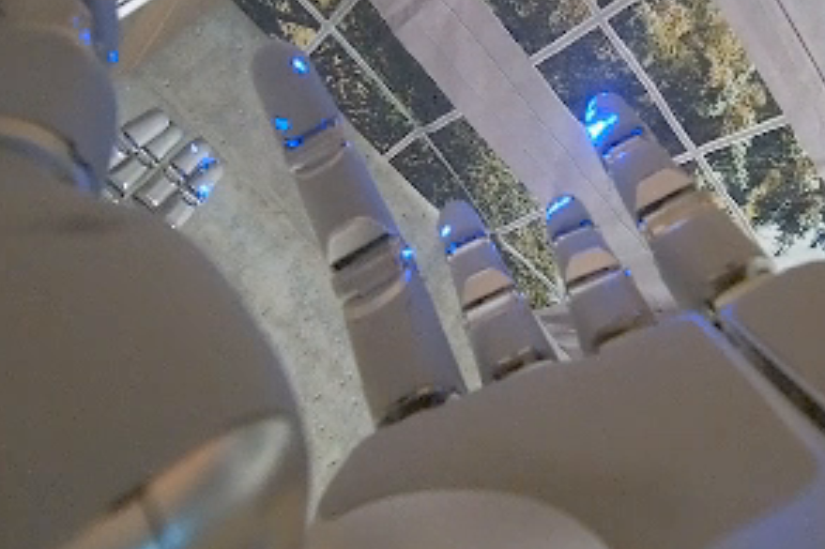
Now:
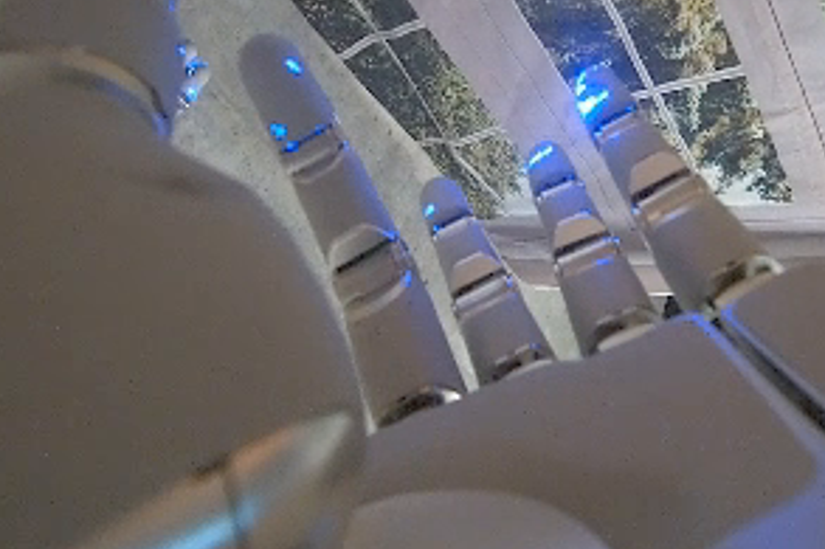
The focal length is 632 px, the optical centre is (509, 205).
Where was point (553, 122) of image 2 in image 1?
[597, 198]
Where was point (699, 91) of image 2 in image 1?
[743, 147]
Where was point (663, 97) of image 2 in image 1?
[706, 158]
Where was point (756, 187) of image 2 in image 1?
[819, 243]
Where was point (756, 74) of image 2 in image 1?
[800, 121]
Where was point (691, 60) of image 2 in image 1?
[730, 115]
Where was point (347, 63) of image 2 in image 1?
[393, 162]
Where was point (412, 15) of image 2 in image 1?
[449, 106]
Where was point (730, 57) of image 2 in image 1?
[771, 108]
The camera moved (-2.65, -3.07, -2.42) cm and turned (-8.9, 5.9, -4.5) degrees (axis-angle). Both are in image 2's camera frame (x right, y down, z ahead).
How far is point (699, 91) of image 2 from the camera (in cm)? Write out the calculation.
In image 1: (743, 147)
Lens distortion: small, but non-square pixels can throw off triangulation
Depth ≈ 76.6 cm
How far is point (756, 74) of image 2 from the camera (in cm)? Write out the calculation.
In image 1: (800, 121)
Lens distortion: small, but non-square pixels can throw off triangulation
Depth ≈ 71.7 cm
